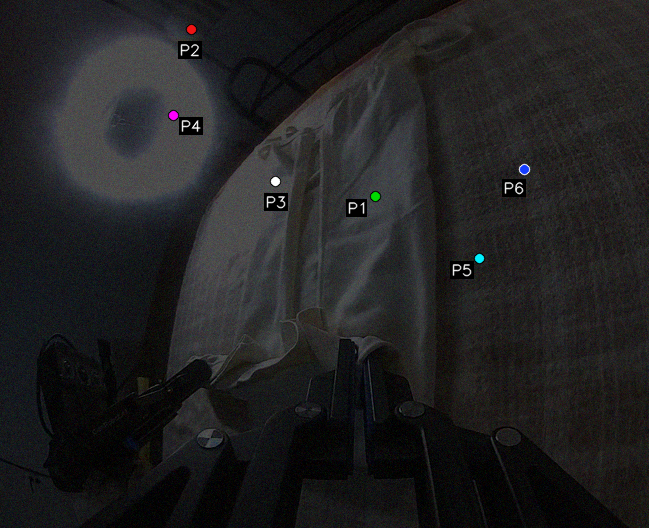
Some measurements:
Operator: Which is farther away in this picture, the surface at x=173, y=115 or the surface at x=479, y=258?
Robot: surface at x=173, y=115
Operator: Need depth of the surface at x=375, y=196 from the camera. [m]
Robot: 0.200
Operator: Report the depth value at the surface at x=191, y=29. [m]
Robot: 0.723
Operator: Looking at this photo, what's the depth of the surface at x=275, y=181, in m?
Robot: 0.345
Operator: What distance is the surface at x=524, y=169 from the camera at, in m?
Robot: 0.125
